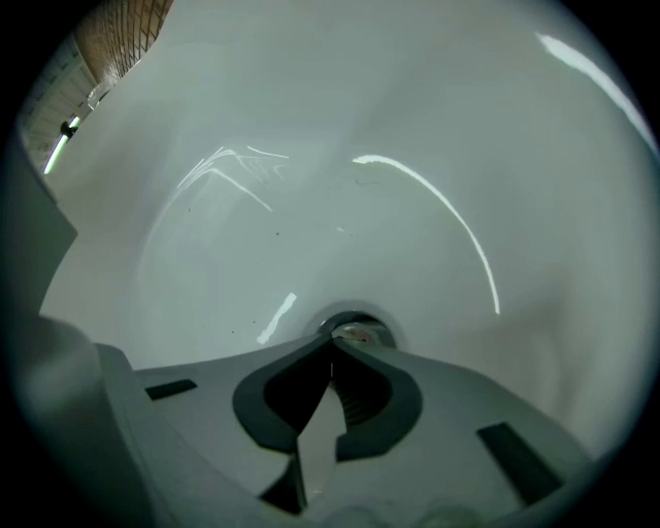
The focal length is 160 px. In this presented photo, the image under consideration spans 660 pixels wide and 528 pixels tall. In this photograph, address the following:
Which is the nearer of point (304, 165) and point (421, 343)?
point (421, 343)

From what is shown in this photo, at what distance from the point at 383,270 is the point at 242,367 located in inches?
4.54

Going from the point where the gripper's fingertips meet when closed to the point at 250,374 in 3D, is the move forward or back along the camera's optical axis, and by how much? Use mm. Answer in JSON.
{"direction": "back", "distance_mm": 51}

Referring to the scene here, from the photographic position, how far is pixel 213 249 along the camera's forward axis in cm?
16.0

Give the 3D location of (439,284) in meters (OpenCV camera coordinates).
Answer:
(0.092, 0.019, 0.116)

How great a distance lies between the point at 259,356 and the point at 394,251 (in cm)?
12.0

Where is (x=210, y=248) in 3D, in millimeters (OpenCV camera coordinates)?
(-146, -17, 161)

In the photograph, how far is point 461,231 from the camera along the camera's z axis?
113 mm

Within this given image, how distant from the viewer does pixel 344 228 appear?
13.8cm

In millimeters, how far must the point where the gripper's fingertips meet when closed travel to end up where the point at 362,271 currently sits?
60

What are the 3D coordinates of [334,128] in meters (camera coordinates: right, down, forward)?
(0.003, -0.142, 0.136)

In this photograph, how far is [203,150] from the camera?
7.12 inches

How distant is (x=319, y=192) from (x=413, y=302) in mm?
134

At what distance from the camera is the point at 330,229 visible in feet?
0.468

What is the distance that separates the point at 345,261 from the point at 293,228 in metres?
0.062

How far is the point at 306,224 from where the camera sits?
0.488 ft

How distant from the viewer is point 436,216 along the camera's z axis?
0.117 m

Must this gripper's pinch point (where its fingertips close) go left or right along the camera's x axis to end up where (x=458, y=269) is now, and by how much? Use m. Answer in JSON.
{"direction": "right", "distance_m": 0.117}

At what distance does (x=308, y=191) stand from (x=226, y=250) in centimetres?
11.4

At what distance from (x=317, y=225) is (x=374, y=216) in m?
0.054

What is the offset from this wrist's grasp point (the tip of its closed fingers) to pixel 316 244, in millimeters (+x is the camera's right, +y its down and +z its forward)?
(-8, -69, 38)

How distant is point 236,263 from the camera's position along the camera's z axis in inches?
6.07

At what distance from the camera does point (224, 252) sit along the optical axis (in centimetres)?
15.8

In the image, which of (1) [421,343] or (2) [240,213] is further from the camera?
(2) [240,213]
